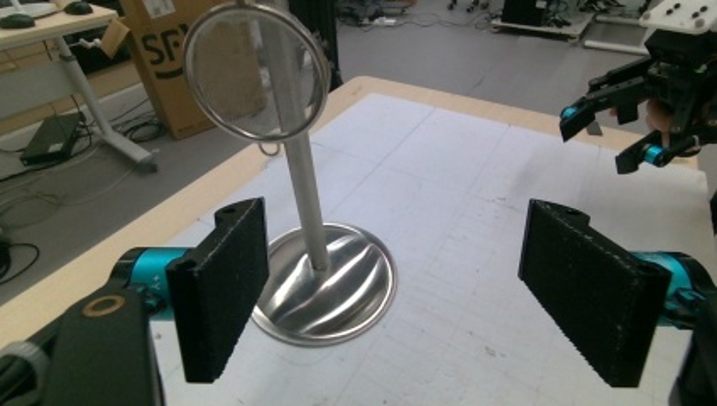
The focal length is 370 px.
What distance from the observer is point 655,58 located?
342 mm

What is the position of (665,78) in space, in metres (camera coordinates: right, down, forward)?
(0.280, -0.114, 0.333)

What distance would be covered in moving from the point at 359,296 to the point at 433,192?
182 mm

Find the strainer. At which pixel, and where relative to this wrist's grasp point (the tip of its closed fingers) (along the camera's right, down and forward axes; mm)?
(256, 70), offset (-61, -74, 70)

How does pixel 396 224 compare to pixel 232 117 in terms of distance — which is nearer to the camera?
pixel 232 117

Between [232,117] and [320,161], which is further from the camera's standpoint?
[320,161]

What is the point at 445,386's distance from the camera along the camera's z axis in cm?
27.9

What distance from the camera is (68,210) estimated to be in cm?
142.6

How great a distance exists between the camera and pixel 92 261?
1.334 ft

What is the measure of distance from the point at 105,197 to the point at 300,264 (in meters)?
1.484

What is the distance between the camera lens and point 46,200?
1.476 meters

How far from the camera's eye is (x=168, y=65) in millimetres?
1625

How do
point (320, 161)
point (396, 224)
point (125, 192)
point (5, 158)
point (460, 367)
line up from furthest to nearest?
point (5, 158), point (125, 192), point (320, 161), point (396, 224), point (460, 367)

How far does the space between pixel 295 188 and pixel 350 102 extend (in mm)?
437

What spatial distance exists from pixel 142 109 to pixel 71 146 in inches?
17.65

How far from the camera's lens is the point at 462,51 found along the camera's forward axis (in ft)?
8.710

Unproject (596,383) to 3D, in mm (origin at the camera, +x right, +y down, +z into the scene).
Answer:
(181, 138, 278)

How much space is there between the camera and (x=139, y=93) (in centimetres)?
225.2
